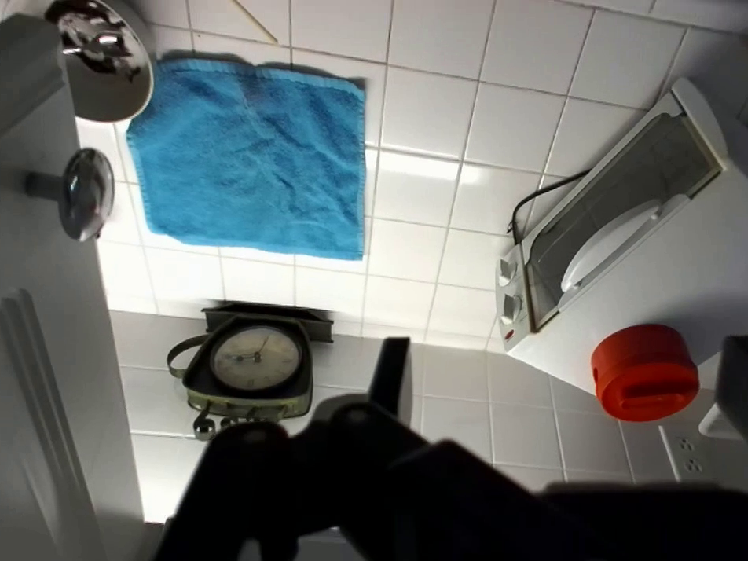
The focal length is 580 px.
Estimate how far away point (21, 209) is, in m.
0.192
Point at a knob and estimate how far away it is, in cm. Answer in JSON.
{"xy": [81, 189], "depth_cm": 19.0}
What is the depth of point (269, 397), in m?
0.814
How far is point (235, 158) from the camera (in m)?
0.754
